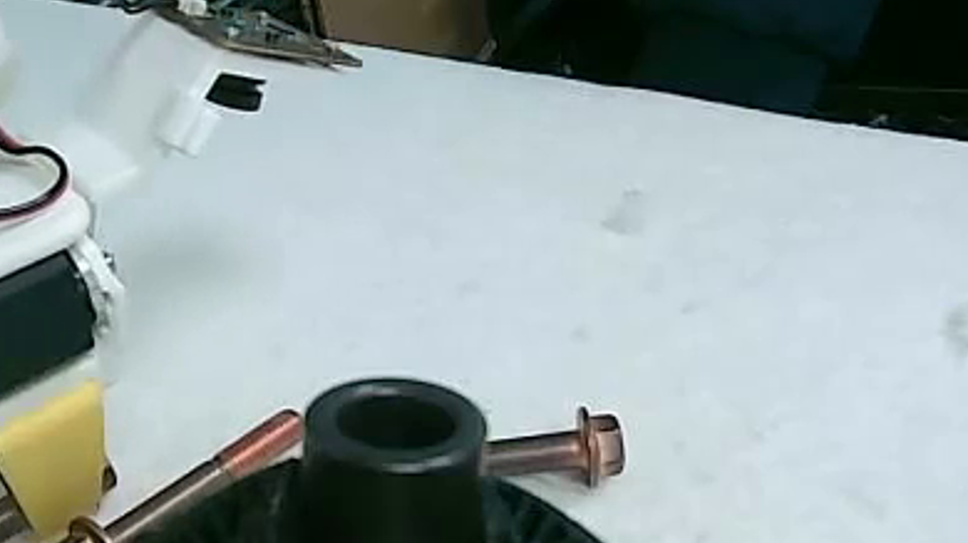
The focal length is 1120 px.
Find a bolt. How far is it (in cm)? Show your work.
Pixel: (587, 452)
Edges: (512, 438), (623, 451)
Apparent span = √((623 - 512)² + (451 - 438)²) = 112 px
True span ≈ 2.5 cm
Depth = focal length · true span / apparent span = 1120 · 2.5 / 112 = 25.0 cm
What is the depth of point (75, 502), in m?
0.257
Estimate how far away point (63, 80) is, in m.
0.419
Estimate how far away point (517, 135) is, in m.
0.373
